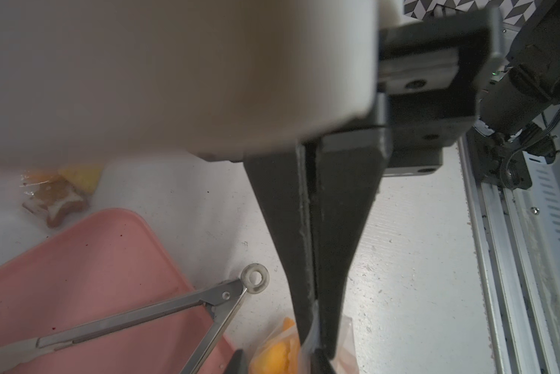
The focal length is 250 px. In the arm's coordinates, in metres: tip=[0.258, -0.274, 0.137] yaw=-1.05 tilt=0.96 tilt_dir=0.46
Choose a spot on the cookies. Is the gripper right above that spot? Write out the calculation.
Cookies: pixel (277, 360)
Going straight down, the gripper lands at: (250, 351)
Gap right in the image ≈ 0.018 m
Gap up in the image ≈ -0.005 m
Image right, in the arm's axes = (cos(yaw), sin(yaw)) = (cos(-1.05), sin(-1.05)) = (0.498, -0.867)
Image up, in the arm's axes = (-sin(yaw), cos(yaw)) = (0.867, 0.498)
Move = gap right × image right + gap up × image up = 0.018 × (0.498, -0.867) + (-0.005) × (0.867, 0.498) = (0.005, -0.018) m
Target = tip + move = (0.258, -0.274) + (0.005, -0.018) = (0.263, -0.292) m
Distance to move = √(0.005² + (-0.018)²) = 0.019 m
Lined up (within 0.02 m)? 0.019 < 0.02, so yes
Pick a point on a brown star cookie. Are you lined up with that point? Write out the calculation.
Brown star cookie: pixel (60, 201)
Going straight down, the gripper lands at: (250, 351)
Gap right in the image ≈ -0.174 m
Gap up in the image ≈ 0.110 m
Image right, in the arm's axes = (cos(yaw), sin(yaw)) = (cos(-1.05), sin(-1.05)) = (0.498, -0.867)
Image up, in the arm's axes = (-sin(yaw), cos(yaw)) = (0.867, 0.498)
Move = gap right × image right + gap up × image up = -0.174 × (0.498, -0.867) + 0.110 × (0.867, 0.498) = (0.009, 0.206) m
Target = tip + move = (0.258, -0.274) + (0.009, 0.206) = (0.267, -0.068) m
Distance to move = √(0.009² + 0.206²) = 0.206 m
Lined up (within 0.02 m)? 0.206 ≥ 0.02, so no
